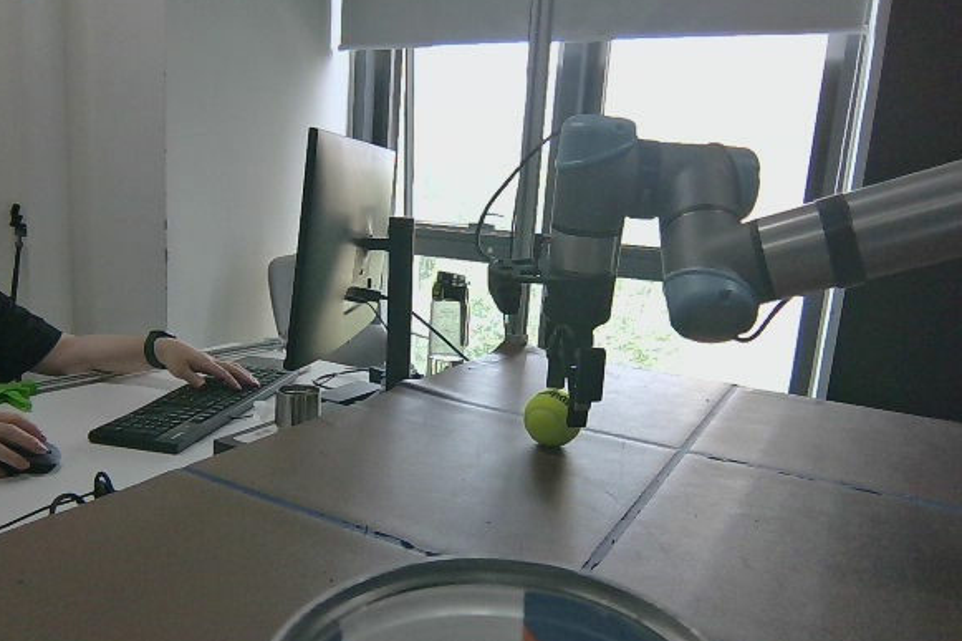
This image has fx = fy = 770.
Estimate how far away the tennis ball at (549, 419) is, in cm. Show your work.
Actual size ~ 6.3 cm
Opposite edges: (540, 393), (559, 446)
Size in pixels = sqrt((559 - 540)**2 + (446 - 393)**2) = 56 px
Distance from the camera = focal length * actual size / size in pixels = 770 * 6.3 / 56 = 86.6 cm
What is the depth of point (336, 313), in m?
1.170
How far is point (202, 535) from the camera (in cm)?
61.9
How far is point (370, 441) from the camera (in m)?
0.870
